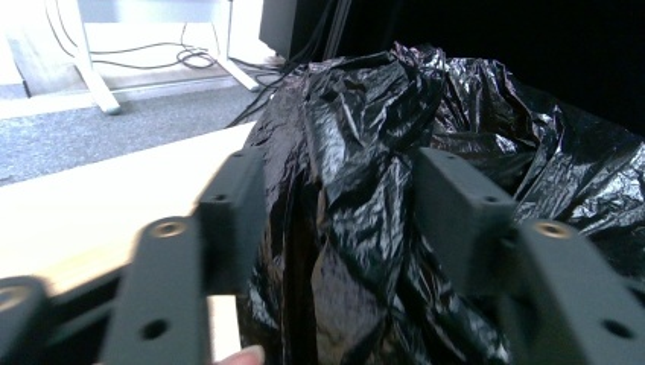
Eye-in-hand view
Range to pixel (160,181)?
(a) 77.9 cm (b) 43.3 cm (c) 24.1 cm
b
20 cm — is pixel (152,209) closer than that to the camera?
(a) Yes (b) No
b
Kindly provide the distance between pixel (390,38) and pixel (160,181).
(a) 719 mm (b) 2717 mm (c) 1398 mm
c
